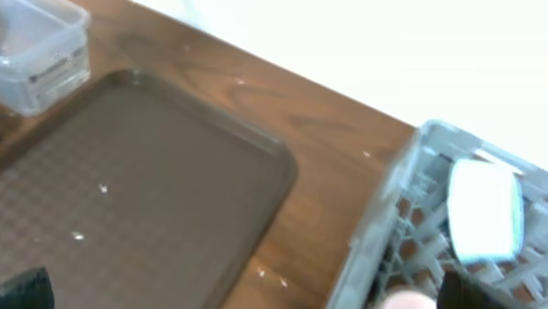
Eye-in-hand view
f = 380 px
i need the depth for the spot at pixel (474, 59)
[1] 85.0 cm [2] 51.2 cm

2

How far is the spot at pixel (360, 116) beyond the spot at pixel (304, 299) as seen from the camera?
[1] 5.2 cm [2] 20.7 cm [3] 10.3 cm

2

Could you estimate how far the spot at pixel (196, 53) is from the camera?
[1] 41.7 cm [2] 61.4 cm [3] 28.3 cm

2

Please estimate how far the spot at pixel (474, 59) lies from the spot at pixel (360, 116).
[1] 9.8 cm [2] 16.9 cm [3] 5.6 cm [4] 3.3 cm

2

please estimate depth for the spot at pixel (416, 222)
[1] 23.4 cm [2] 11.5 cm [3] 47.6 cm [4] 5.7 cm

3

